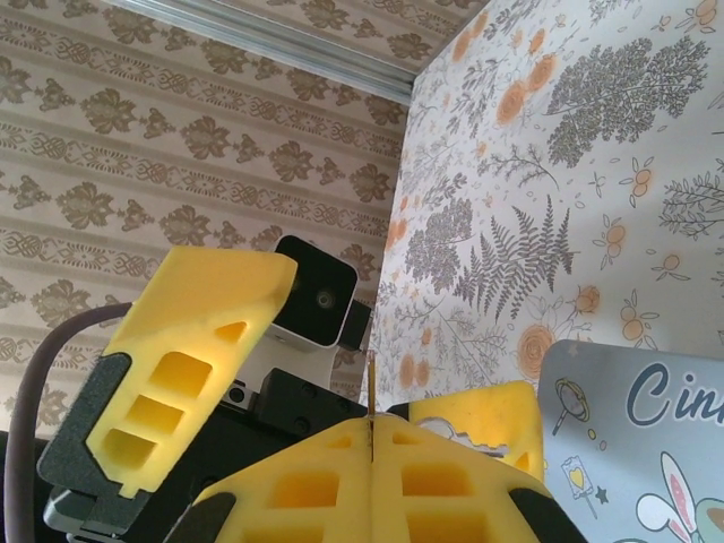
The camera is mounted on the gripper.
Please report the distance between the lens and point column 324, row 286. Answer in a sentence.
Answer: Point column 324, row 286 lies at roughly 201 millimetres from the camera.
Please report the distance between the lens and point column 662, row 488. Answer in a sentence.
Answer: Point column 662, row 488 lies at roughly 144 millimetres from the camera.
Please report the distance between the lens and point column 65, row 92. Answer in a sentence.
Answer: Point column 65, row 92 lies at roughly 617 millimetres from the camera.
Please report the distance between the lens and point column 575, row 269. Answer in a sentence.
Answer: Point column 575, row 269 lies at roughly 300 millimetres from the camera.
